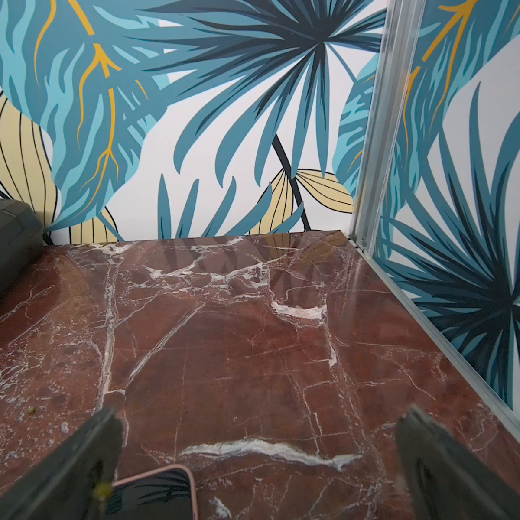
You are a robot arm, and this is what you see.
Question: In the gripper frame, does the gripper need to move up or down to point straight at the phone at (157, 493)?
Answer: down

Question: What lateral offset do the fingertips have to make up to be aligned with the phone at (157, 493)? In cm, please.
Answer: 6.4 centimetres left

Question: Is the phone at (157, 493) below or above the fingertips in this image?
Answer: below

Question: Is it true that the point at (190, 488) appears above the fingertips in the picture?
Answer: no

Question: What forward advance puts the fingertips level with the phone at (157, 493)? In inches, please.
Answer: 1.5 inches

